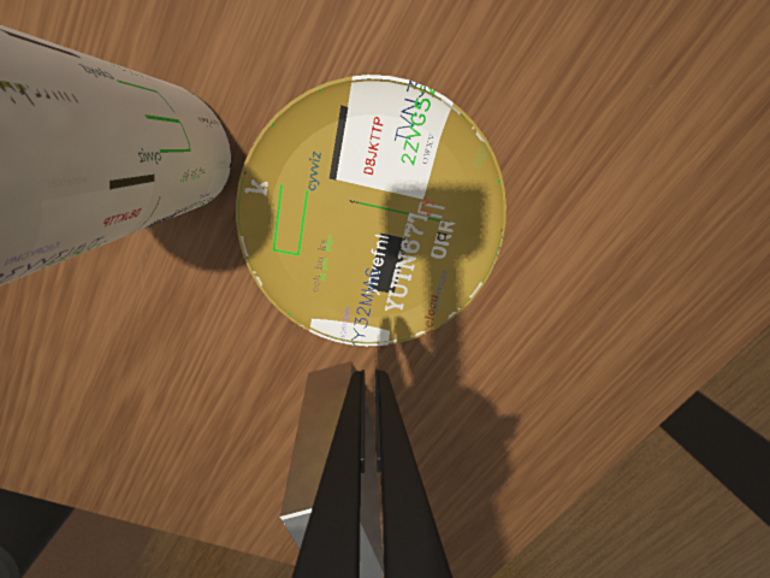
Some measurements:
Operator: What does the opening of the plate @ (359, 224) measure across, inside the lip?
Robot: 0.130 m
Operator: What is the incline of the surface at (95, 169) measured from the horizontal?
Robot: 90 degrees
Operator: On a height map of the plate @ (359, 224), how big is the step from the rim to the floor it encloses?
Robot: 0.008 m
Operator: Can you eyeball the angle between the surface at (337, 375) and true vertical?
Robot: 0 degrees
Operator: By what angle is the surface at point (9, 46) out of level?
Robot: 89 degrees
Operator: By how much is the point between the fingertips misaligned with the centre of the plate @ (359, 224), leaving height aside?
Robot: 0.031 m
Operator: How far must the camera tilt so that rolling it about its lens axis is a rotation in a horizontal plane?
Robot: 23 degrees
